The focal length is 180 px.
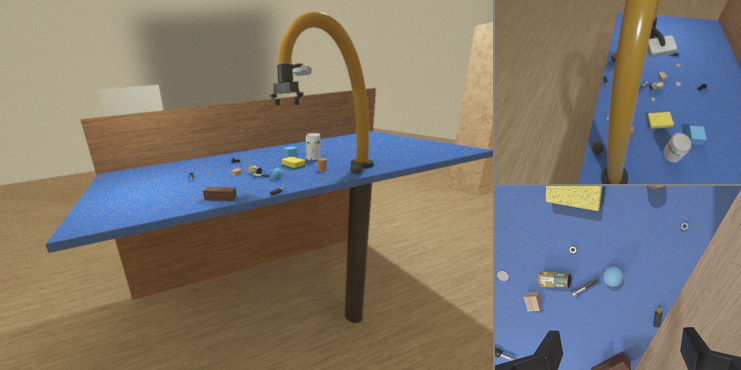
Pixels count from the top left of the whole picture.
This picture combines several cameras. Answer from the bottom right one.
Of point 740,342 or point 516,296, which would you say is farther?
point 740,342

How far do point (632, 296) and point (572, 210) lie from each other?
0.226m

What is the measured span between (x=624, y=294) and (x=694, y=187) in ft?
0.843

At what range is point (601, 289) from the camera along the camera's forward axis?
1.390ft

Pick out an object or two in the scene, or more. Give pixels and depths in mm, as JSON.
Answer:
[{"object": "sponge", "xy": [576, 196], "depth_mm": 322}, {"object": "bolt", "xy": [584, 287], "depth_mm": 406}, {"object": "nut", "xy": [572, 251], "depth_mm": 386}, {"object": "ball", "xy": [613, 276], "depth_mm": 367}, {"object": "battery", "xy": [554, 280], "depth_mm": 381}, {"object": "plug", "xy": [658, 317], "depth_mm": 438}]

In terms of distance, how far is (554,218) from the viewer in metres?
0.365

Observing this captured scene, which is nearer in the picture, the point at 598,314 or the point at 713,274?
the point at 598,314

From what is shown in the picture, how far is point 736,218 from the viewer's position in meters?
1.152

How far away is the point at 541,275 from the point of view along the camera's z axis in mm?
382

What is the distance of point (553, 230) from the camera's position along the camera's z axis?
374 millimetres

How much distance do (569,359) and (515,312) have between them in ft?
0.623

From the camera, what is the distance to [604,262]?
0.399 meters

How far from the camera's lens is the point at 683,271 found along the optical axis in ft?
1.336

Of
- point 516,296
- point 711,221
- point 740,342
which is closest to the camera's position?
point 711,221

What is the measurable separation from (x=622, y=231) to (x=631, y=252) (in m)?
0.047

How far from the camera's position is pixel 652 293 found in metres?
0.428

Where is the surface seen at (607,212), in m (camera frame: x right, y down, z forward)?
(-0.020, -0.129, 0.361)

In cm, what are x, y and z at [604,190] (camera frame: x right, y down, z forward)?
(-2.5, -16.6, 34.5)
